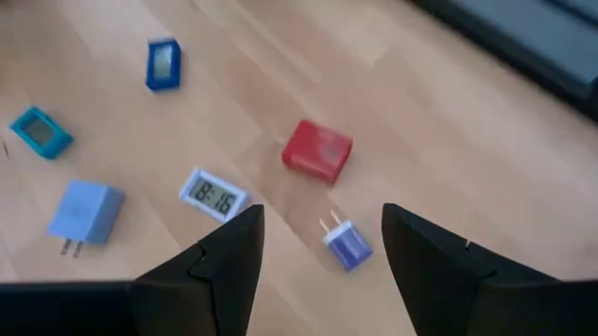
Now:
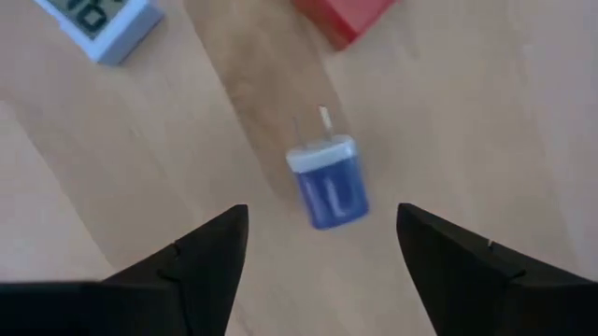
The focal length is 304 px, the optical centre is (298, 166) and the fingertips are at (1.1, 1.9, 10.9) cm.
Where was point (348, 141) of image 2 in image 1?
[347, 219]
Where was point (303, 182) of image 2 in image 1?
[332, 247]
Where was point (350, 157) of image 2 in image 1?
[352, 225]
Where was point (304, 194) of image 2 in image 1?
[335, 253]
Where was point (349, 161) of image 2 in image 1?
[353, 228]
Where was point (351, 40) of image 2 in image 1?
[334, 181]
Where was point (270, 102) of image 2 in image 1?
[307, 219]
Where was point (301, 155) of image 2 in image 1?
[328, 235]
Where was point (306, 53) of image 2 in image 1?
[318, 193]
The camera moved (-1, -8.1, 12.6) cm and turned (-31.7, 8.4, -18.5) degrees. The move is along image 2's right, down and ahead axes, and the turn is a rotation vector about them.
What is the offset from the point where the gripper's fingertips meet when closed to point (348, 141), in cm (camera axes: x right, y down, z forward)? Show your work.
Same point in image 1: (347, 219)
Lens distortion: small
Without the rotation = (347, 219) rotated by (31.7, -8.4, 18.5) degrees = (311, 54)
Shift in y = 54 - 141 = -87 px
Pixels from centre = 54 - 166 = -112 px
Depth = (focal length * move down - pixels from centre * move ahead) / shift = (304 * (-8.1) - (-112) * 12.6) / (-87) = (-2462.4 - (-1411.2)) / (-87) = -1051.2 / (-87) = 12.1 cm
Right of the camera = (x - centre x) * depth / focal length = (348 - 298) * 12.1 / 304 = 2.0 cm
Down from the camera = (y - centre y) * depth / focal length = (141 - 166) * 12.1 / 304 = -1.0 cm
From the fingertips = (right, down, depth) - fingertips = (2.0, -1.0, 12.1) - (1.1, 1.9, 10.9) = (0.9, -2.9, 1.2) cm
Is that point where the fingertips would close? no
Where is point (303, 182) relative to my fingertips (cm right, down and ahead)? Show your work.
Same point in image 1: (332, 247)
Lens distortion: small
Without the rotation = (332, 247) rotated by (31.7, -8.4, 18.5) degrees = (287, 76)
Shift in y = 76 - 182 = -106 px
Pixels from centre = 76 - 166 = -90 px
Depth = (focal length * move down - pixels from centre * move ahead) / shift = (304 * (-8.1) - (-90) * 12.6) / (-106) = (-2462.4 - (-1134)) / (-106) = -1328.4 / (-106) = 12.5 cm
Right of the camera = (x - centre x) * depth / focal length = (303 - 298) * 12.5 / 304 = 0.2 cm
Down from the camera = (y - centre y) * depth / focal length = (182 - 166) * 12.5 / 304 = 0.7 cm
From the fingertips = (right, down, depth) - fingertips = (0.2, 0.7, 12.5) - (1.1, 1.9, 10.9) = (-0.9, -1.2, 1.6) cm
Is that point where the fingertips would close? no
